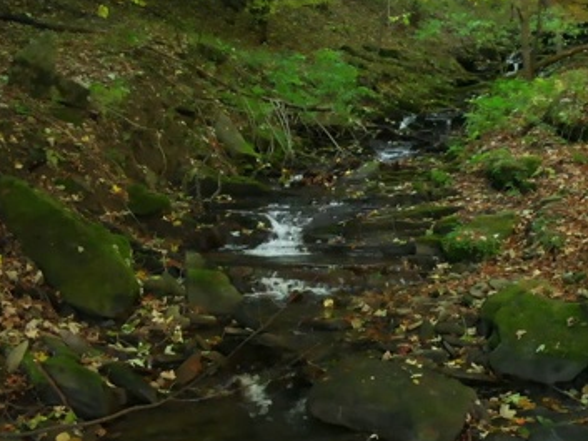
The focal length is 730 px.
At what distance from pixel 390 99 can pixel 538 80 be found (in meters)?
5.93

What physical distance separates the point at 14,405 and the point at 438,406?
374 cm

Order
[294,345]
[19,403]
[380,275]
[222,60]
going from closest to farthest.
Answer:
[19,403] < [294,345] < [380,275] < [222,60]

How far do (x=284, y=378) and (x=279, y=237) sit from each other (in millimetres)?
4704

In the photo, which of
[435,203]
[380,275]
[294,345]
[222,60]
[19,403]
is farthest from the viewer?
[222,60]

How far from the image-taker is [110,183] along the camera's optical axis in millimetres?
11564

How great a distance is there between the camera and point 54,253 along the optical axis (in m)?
8.95

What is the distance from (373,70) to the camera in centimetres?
2394

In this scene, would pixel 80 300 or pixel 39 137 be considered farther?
pixel 39 137

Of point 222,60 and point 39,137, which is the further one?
point 222,60

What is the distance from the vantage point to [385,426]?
6563 mm

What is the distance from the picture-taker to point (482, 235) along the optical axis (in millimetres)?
10325

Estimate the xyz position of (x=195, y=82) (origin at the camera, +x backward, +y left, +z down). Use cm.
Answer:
(-1637, 213, -305)

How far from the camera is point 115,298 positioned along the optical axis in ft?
29.1

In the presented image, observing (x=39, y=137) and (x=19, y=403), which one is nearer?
(x=19, y=403)

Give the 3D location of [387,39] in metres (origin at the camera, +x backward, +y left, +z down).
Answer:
(-29.66, -3.84, -7.48)

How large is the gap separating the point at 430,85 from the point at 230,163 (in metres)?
13.2

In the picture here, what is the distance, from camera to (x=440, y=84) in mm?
27092

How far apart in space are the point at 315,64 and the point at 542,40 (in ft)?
59.2

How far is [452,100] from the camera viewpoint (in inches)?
963

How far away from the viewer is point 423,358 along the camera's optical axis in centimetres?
775

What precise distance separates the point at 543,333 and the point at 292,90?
11671 mm

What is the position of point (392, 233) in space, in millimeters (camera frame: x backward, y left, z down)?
(-11751, -1598, 217)
